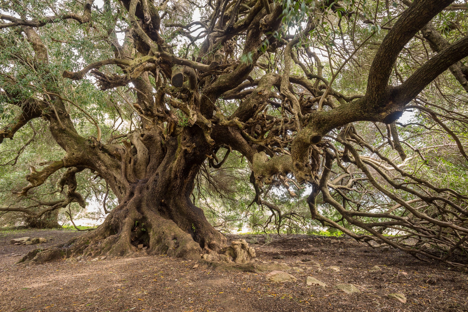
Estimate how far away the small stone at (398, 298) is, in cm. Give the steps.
Edge pixels: (387, 295), (406, 301)
Actual size ≈ 20.8 cm
Size in the image = sqrt((406 - 387)^2 + (301 - 295)^2) = 20 px
Focal length ≈ 230 px
Distance from the camera = focal length * actual size / size in the image = 230 * 20.8 / 20 = 239.2 cm
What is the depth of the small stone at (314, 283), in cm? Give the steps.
Edge pixels: (305, 280), (326, 286)
Actual size ≈ 25.5 cm
Size in the image = sqrt((326 - 305)^2 + (286 - 280)^2) = 22 px
Distance from the camera = focal length * actual size / size in the image = 230 * 25.5 / 22 = 266.6 cm
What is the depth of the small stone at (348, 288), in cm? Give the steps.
Edge pixels: (333, 286), (359, 290)
Actual size ≈ 28.7 cm
Size in the image = sqrt((359 - 333)^2 + (290 - 286)^2) = 26 px
Distance from the camera = focal length * actual size / size in the image = 230 * 28.7 / 26 = 253.9 cm
